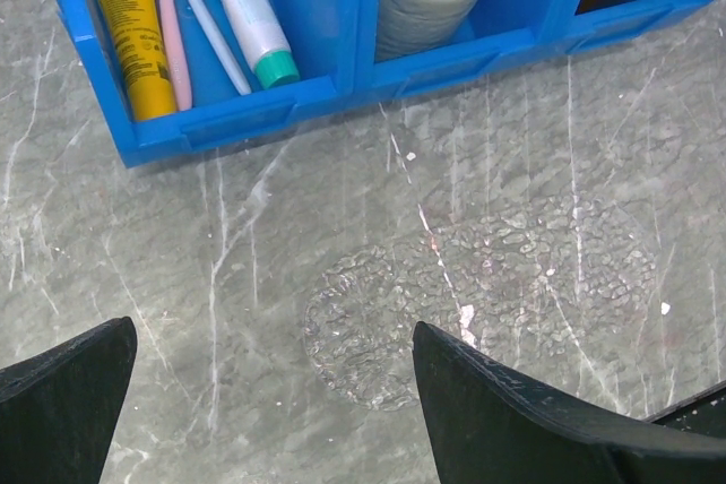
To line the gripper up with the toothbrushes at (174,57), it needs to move 78 millimeters to the left.
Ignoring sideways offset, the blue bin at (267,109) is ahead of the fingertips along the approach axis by 190 millimeters.
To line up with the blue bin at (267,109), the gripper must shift left.
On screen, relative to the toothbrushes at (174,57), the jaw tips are lower.
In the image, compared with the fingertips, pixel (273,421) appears lower.
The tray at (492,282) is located 275 millimeters from the end effector's fingertips.
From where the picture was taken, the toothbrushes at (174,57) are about 340 millimeters away.
